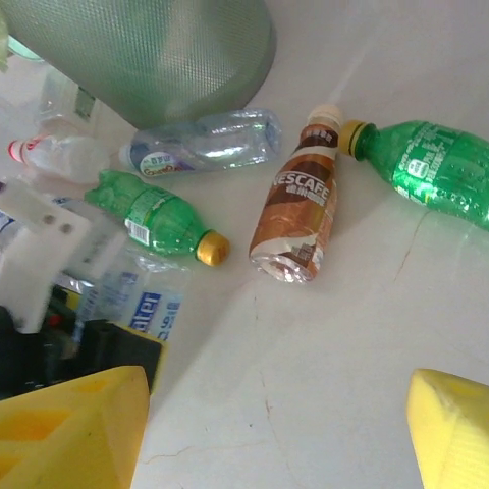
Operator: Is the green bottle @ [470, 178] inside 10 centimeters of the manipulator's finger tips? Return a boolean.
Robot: False
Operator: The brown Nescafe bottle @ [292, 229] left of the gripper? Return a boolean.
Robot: False
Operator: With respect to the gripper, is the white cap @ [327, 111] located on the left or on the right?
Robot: right
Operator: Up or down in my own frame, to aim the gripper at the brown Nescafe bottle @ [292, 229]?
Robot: down
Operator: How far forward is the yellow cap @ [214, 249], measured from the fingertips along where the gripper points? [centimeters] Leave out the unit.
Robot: 25.2
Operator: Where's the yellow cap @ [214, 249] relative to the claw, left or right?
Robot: left
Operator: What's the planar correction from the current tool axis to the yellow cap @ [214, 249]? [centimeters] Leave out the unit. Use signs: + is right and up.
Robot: (-5.6, -9.4)
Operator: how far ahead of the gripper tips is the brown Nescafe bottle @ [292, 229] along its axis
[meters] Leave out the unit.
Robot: 0.207
